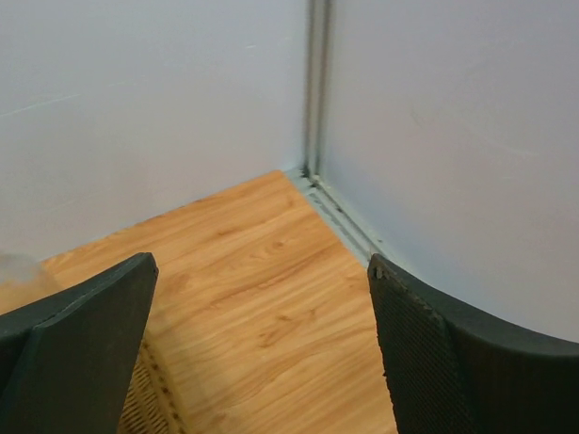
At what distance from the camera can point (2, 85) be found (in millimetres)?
424

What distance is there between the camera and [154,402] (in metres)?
0.405

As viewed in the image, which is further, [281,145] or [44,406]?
[281,145]

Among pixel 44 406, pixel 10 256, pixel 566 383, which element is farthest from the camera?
pixel 10 256

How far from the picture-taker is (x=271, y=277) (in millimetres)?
577

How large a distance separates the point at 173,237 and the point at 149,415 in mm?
284

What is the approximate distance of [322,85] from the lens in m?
0.627

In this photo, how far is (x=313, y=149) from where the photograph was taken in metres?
0.720

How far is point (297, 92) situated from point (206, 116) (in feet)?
0.504

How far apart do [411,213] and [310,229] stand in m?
0.155

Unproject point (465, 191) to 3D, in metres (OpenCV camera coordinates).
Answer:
(0.201, -0.029, 0.470)

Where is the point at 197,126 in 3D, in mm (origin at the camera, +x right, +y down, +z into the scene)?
(-136, -133, 588)

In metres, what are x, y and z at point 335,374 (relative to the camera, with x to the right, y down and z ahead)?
(0.054, 0.186, 0.484)

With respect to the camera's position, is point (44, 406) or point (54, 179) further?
point (54, 179)

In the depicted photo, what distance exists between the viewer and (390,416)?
1.485ft

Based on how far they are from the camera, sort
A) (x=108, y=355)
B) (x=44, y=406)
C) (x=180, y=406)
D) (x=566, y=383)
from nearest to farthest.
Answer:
1. (x=566, y=383)
2. (x=44, y=406)
3. (x=108, y=355)
4. (x=180, y=406)

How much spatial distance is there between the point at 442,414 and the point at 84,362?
0.268ft

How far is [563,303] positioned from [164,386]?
413 millimetres

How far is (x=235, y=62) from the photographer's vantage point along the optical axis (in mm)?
554

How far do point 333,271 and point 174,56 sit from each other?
35.9 cm

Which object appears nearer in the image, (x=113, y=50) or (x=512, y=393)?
(x=512, y=393)

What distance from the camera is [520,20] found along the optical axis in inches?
13.57

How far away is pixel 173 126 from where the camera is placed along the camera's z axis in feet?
1.864
